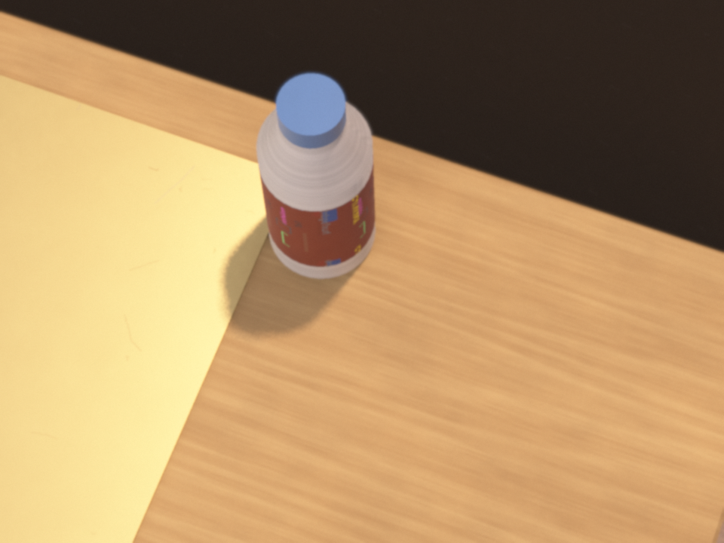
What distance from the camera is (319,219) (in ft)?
3.082

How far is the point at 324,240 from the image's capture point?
962mm

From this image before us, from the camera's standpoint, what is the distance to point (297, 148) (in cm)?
90.1

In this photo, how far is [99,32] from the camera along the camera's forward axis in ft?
6.315

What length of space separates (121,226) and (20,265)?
0.173ft

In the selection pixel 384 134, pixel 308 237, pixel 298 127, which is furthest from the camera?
pixel 384 134

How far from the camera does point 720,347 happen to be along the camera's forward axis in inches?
38.95

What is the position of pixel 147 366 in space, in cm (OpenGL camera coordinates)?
(-10.3, -4.6, -98.9)

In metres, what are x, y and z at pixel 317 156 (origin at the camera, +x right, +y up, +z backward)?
(-0.020, 0.050, -0.903)

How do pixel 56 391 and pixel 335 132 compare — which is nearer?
pixel 335 132

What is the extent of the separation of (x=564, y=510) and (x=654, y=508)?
0.137 ft

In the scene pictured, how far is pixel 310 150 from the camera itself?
2.953 feet

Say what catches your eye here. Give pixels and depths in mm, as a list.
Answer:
- bottle (317,179): 911 mm

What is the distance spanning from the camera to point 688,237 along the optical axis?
1857mm

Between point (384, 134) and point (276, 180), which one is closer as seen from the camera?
point (276, 180)

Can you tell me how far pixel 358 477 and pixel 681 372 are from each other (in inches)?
6.39

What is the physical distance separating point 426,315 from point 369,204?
0.232ft

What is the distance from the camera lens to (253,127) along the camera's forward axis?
3.410ft
